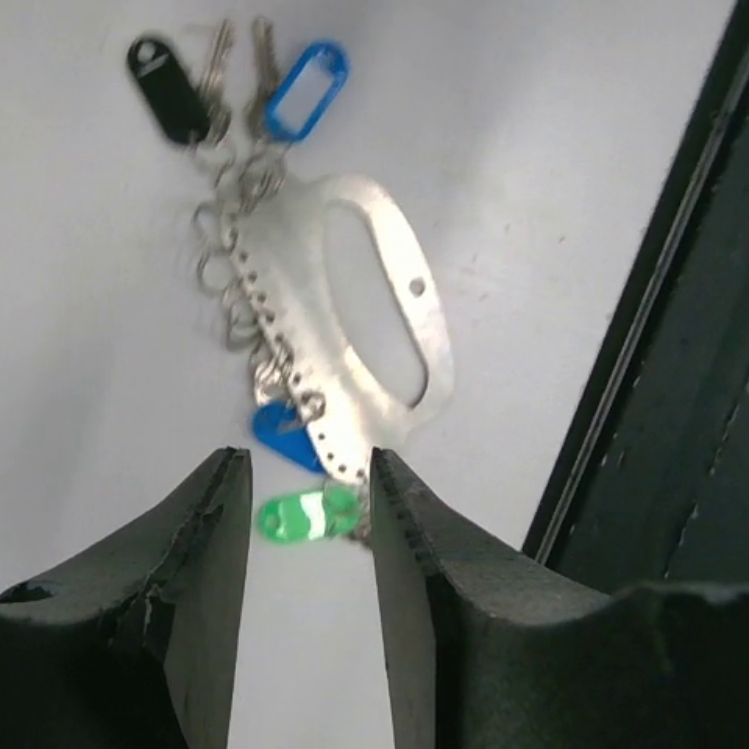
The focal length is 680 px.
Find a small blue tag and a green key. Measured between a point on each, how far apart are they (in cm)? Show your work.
Small blue tag: at (319, 74), depth ≈ 29.9 cm
Green key: at (305, 515), depth ≈ 32.9 cm
Difference in the image plane ≈ 20.1 cm
Depth difference = 32.9 − 29.9 = 3.0 cm
Distance = √(difference in the image plane² + depth difference²) = √(20.1² + 3.0²) = 20.3 cm
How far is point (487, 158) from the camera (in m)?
0.317
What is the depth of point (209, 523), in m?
0.098
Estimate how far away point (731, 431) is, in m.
0.363
